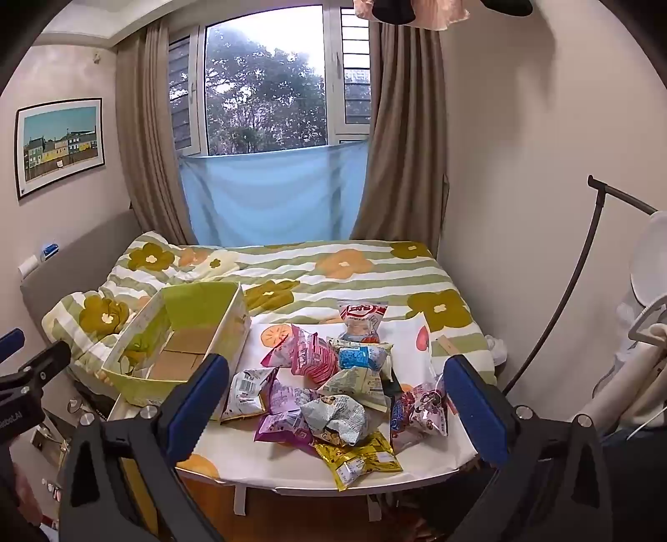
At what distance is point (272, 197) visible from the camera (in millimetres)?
1650

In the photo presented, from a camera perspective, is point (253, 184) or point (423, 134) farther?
point (253, 184)

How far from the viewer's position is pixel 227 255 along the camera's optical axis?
137.0 centimetres

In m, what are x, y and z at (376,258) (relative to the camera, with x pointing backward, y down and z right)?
(-1.330, -0.127, 0.227)

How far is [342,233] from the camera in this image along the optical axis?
1800mm

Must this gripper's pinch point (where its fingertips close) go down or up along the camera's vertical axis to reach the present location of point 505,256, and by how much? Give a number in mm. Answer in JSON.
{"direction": "up", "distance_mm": 148}

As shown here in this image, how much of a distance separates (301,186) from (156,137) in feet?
3.636

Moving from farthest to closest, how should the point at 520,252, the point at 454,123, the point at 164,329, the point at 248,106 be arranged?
the point at 248,106, the point at 454,123, the point at 520,252, the point at 164,329

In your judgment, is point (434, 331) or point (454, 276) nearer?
point (434, 331)

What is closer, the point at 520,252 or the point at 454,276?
the point at 520,252

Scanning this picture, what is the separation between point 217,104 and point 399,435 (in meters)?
2.009

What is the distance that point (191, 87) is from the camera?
3.967 feet

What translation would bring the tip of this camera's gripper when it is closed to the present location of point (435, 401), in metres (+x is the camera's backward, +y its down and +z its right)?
(-0.208, 0.145, 0.156)

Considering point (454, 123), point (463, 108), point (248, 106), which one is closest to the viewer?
point (463, 108)

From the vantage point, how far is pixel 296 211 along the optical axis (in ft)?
5.592

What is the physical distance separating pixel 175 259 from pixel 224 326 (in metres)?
1.186

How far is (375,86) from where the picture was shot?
1.149 metres

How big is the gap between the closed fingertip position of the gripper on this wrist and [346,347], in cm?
29.7

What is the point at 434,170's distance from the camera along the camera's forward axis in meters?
1.417

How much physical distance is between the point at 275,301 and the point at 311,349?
0.609 meters

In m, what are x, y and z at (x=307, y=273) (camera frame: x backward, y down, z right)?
(-1.232, -0.044, -0.121)

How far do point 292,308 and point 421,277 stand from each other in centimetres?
60.9

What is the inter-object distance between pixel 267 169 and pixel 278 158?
110mm

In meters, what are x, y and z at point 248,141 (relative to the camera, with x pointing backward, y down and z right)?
(-1.487, -0.962, -0.579)

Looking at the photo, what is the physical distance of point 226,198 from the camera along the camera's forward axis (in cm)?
162.4

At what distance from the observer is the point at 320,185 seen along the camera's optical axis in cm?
163.1

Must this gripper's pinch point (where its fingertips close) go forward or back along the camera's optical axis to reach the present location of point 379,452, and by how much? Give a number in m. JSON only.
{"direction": "forward", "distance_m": 0.189}
